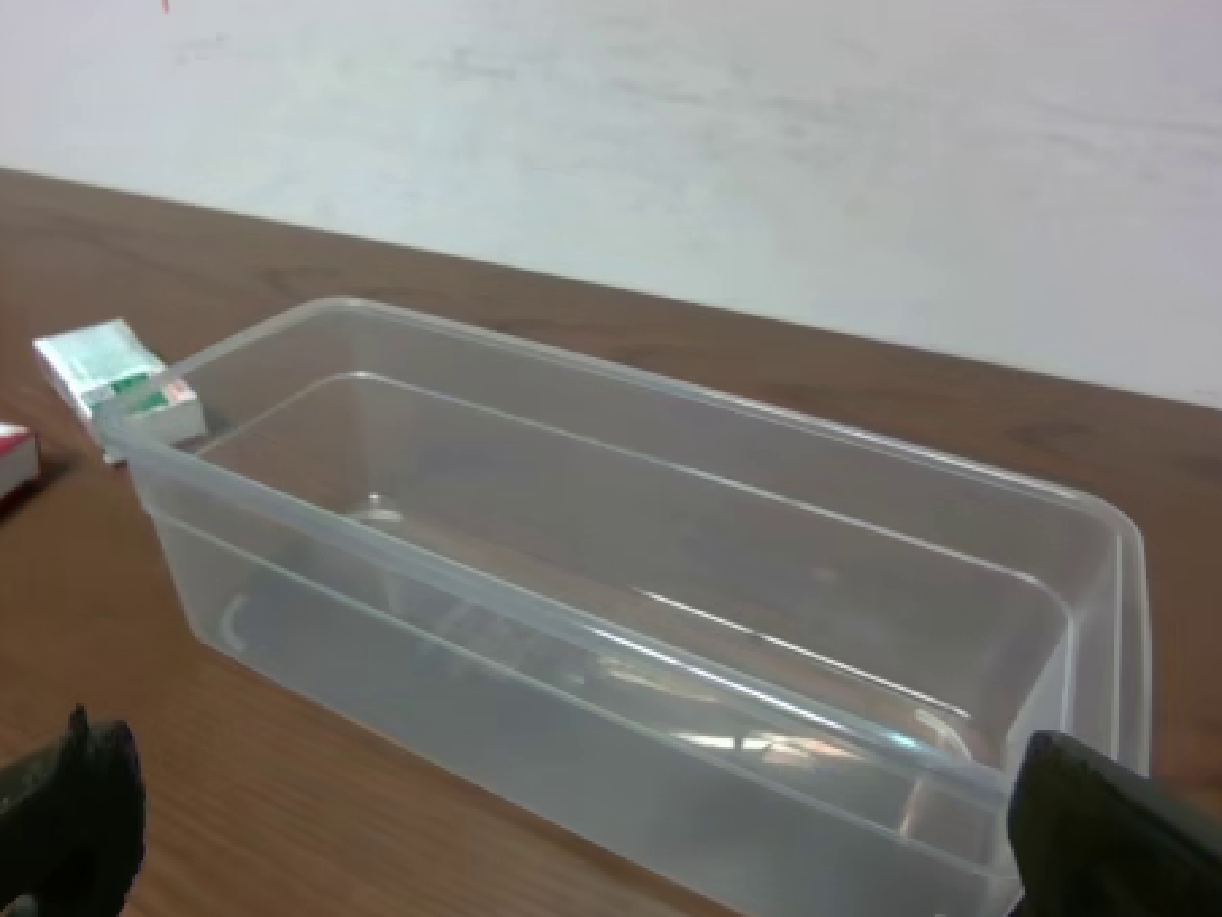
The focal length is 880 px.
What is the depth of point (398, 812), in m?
0.283
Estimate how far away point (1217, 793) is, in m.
0.298
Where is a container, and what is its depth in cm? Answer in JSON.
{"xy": [720, 618], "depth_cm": 36.1}
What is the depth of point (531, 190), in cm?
64.0
